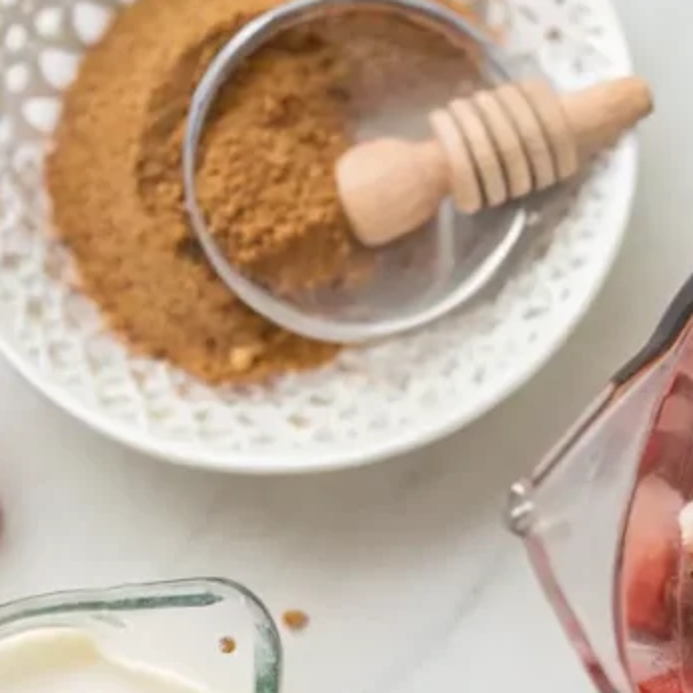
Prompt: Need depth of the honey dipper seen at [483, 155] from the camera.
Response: 56.7 cm.

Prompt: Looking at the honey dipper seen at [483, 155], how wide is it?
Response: 2.4 cm.

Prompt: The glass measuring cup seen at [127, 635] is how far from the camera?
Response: 56.8 cm.

